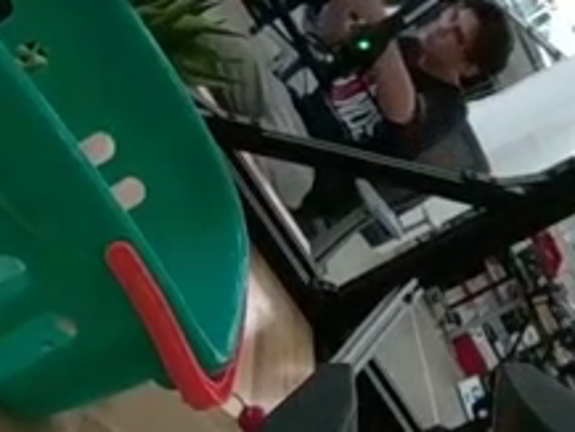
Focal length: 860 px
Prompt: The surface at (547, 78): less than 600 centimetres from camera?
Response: Yes.

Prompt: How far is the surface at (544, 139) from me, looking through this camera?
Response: 417.3 centimetres.

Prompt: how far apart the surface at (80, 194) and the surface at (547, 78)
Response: 421.7 centimetres.

